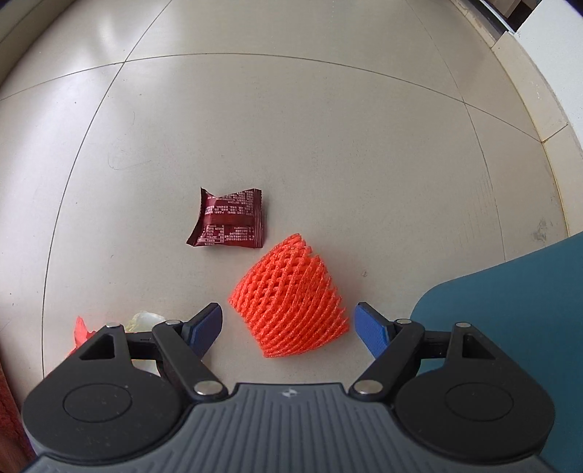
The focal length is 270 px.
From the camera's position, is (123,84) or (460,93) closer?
(123,84)

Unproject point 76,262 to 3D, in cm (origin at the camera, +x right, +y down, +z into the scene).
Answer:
(-23.0, 2.1, 22.7)

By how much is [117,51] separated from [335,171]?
428 mm

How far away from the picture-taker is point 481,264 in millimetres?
285

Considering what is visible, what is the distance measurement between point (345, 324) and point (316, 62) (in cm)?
35.4

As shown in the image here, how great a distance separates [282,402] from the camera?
0.056 metres

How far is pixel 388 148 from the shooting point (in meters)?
0.307

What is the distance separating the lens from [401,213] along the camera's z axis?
0.286 m

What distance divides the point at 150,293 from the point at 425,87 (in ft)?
1.594

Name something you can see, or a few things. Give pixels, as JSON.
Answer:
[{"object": "floor tiles", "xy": [120, 32]}]

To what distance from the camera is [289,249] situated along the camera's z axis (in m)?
0.218

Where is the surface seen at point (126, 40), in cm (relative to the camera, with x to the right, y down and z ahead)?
(-29.3, -36.4, 31.8)

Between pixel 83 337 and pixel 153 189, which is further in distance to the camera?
pixel 153 189

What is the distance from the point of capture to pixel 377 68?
1.149 ft

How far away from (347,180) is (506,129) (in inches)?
15.79

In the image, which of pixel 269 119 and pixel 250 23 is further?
pixel 250 23

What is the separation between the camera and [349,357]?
241mm

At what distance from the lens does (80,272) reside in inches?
8.86
